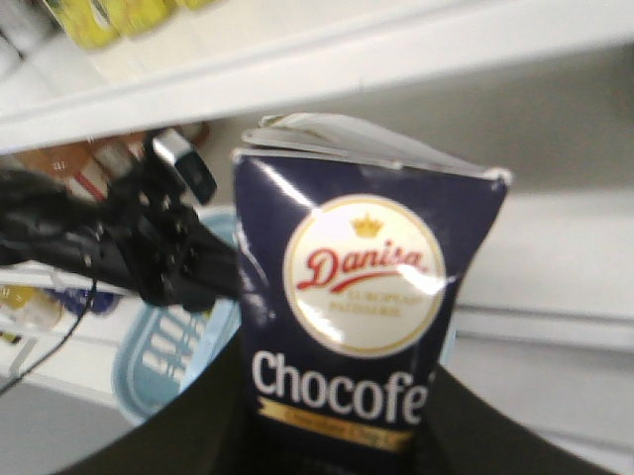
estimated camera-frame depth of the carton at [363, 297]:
3.0 inches
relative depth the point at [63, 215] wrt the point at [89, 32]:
-5.0 inches
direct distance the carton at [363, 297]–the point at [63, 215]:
12.7 inches
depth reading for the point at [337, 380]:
3.1 inches
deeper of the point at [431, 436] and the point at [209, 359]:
the point at [209, 359]
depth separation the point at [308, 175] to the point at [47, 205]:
10.6 inches
